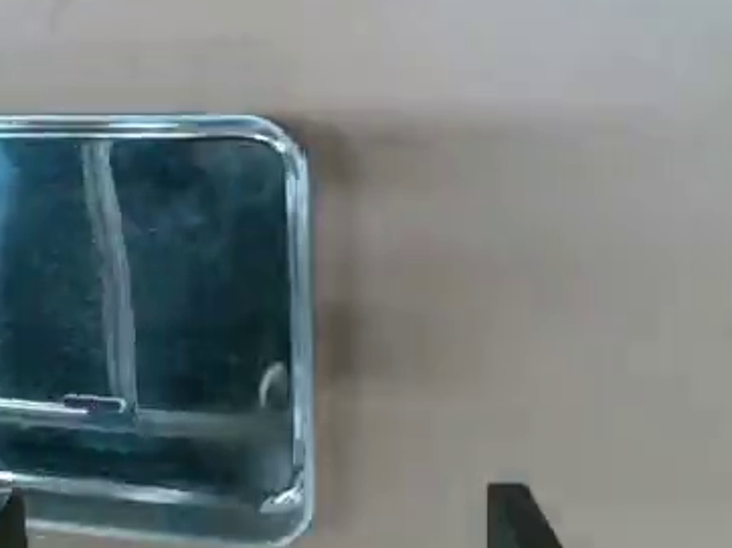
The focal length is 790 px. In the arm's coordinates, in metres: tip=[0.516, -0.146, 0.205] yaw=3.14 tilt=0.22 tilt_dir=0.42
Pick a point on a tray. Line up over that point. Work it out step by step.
Tray: at (51, 314)
Going straight down, the gripper lands at: (378, 246)
Gap right in the picture ~ -0.160 m
Gap up in the picture ~ -0.039 m
Picture right, in the arm's axes = (cos(yaw), sin(yaw)) = (cos(3.14), sin(3.14)) = (-1.000, 0.002)
Picture up, in the arm's axes = (-sin(yaw), cos(yaw)) = (-0.002, -1.000)
Move = gap right * picture right + gap up * picture up = -0.160 * (-1.000, 0.002) + (-0.039) * (-0.002, -1.000) = (0.160, 0.039) m
Target = tip + move = (0.516, -0.146) + (0.160, 0.039) = (0.676, -0.107) m
Length of the move = sqrt(0.160**2 + 0.039**2) = 0.165 m
Already lined up (within 0.02 m)? 0.165 >= 0.02, so no
